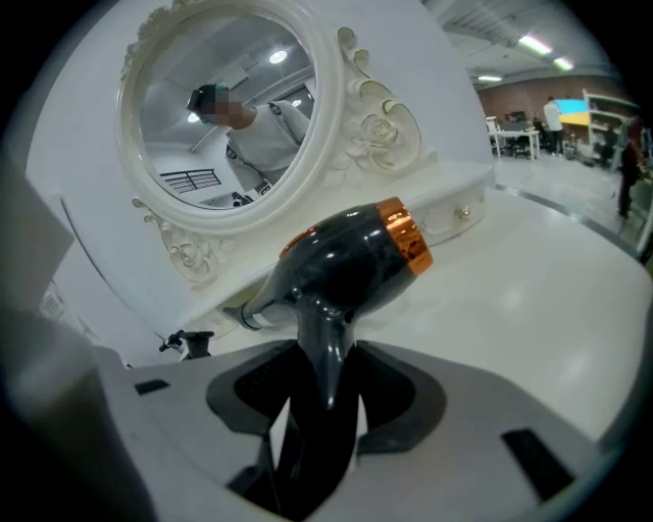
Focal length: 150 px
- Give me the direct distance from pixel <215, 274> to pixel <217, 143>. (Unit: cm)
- 538.8 cm
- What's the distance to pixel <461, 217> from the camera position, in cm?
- 17.5 cm
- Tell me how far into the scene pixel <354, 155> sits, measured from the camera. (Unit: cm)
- 24.2 cm
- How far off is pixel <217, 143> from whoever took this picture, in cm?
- 322.1 cm
